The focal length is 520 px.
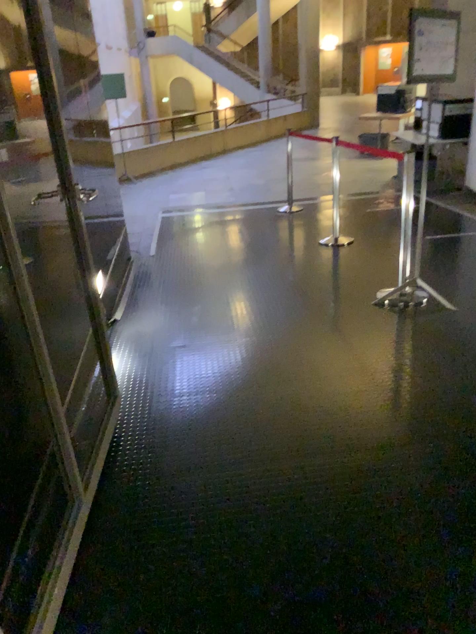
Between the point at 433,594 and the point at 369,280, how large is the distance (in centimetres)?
268

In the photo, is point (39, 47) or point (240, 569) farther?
point (39, 47)

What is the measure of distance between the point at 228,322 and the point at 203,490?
5.27 feet

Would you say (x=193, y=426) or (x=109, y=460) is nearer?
(x=109, y=460)

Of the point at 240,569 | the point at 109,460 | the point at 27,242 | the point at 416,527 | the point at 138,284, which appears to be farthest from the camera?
the point at 138,284

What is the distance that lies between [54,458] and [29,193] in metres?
0.84

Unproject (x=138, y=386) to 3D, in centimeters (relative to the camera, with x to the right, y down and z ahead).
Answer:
(-52, 41, 281)

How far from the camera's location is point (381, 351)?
298cm

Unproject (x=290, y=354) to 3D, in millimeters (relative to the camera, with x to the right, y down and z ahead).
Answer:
(308, 256, 3041)

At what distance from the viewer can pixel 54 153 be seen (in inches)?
77.4

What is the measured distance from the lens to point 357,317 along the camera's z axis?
11.3 ft

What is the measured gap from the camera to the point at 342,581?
1611 millimetres

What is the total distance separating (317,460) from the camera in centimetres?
216

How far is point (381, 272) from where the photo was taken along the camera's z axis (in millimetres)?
4082

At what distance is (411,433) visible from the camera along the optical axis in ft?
7.46

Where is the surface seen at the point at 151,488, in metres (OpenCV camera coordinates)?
(-0.34, 0.70, 2.06)

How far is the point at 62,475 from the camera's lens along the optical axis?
171cm

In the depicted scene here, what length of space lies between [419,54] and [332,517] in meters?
2.62

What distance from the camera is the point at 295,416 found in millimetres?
2465

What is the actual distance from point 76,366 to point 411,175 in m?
2.56

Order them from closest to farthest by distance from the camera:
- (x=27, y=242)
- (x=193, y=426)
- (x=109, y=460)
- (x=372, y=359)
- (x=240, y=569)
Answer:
(x=27, y=242) → (x=240, y=569) → (x=109, y=460) → (x=193, y=426) → (x=372, y=359)

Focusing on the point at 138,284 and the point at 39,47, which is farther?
the point at 138,284

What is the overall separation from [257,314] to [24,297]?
86.7 inches
